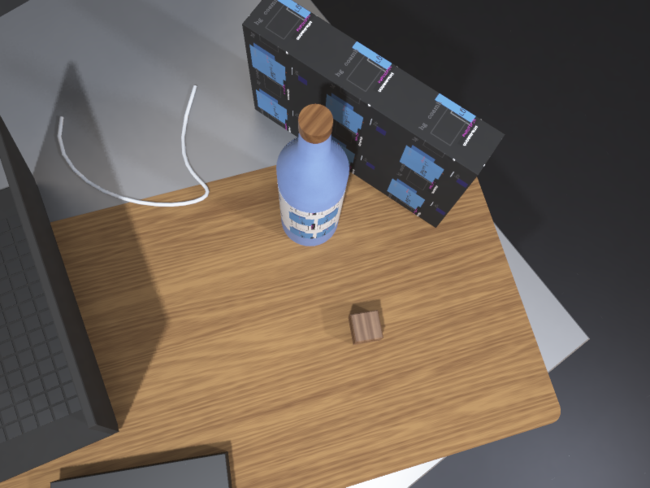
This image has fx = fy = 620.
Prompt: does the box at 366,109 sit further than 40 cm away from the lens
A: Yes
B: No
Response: A

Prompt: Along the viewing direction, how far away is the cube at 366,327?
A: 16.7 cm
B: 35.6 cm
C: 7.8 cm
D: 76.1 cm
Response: D

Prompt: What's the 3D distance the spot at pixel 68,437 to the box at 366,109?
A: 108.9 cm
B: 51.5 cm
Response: B

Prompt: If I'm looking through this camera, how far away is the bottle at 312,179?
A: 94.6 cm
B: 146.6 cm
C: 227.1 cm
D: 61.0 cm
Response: D

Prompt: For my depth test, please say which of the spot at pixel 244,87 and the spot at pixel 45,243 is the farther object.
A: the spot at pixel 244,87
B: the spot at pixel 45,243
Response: A

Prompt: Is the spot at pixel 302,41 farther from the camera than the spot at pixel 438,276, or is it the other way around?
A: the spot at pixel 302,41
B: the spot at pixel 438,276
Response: B

